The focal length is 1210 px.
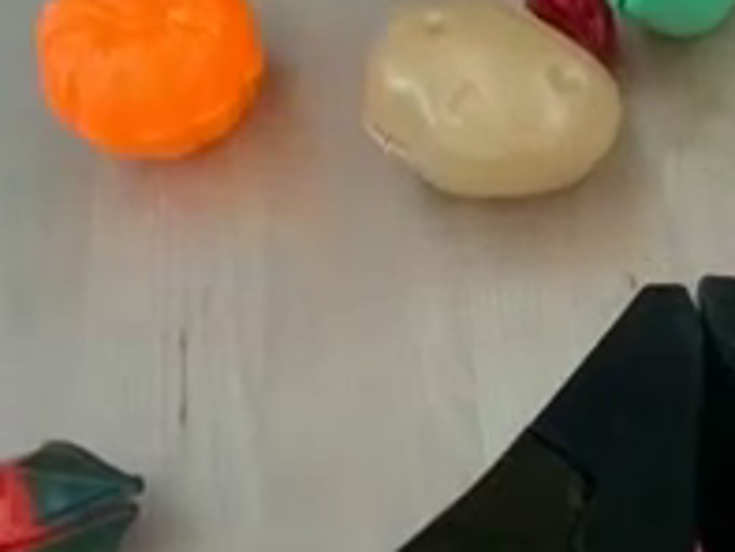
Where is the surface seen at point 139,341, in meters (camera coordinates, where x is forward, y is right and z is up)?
(0.290, -0.050, -0.014)

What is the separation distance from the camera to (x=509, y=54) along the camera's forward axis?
0.806ft

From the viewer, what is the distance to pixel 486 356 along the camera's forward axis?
10.08 inches

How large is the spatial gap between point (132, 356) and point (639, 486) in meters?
0.230

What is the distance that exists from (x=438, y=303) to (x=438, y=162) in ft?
0.104

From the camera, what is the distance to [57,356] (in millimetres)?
296

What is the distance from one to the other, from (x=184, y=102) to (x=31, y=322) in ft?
0.211

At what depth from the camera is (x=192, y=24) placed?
0.929ft

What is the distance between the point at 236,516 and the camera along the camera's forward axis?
261 millimetres

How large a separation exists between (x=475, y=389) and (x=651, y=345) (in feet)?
0.542

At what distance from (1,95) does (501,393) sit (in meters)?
0.173

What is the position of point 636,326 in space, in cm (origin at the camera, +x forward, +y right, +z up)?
(9.5, 2.1, -0.4)

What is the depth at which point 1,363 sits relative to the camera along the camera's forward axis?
0.302 meters

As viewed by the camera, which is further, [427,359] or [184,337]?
[184,337]

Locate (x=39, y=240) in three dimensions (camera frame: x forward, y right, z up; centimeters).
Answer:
(31.5, -7.8, 1.0)

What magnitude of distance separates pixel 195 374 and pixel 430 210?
6.3 cm

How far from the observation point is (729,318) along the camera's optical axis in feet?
0.310

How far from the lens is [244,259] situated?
0.952ft

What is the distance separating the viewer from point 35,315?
1.000 ft
